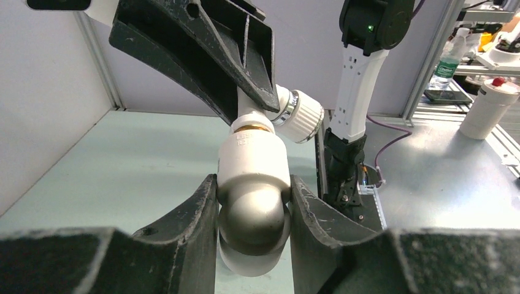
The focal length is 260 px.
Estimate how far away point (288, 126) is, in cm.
20.3
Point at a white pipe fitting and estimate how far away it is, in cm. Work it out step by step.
Pixel: (253, 180)
Edges: (217, 182), (289, 182)
Apparent size = 289 - 217 = 72 px
True size: about 3.3 cm
Depth = focal length * true size / apparent size = 260 * 3.3 / 72 = 11.9 cm
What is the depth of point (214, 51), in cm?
16.5
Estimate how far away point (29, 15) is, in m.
0.64
